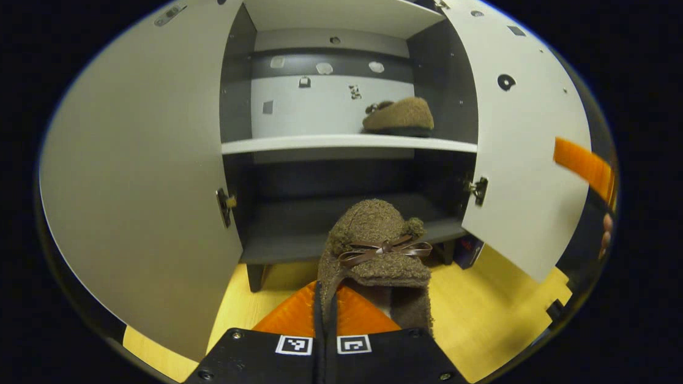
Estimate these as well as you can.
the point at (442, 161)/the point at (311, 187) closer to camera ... The point at (442, 161).
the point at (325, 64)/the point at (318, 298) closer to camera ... The point at (318, 298).
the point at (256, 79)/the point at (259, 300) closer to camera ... The point at (259, 300).
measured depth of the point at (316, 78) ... 0.444 metres.
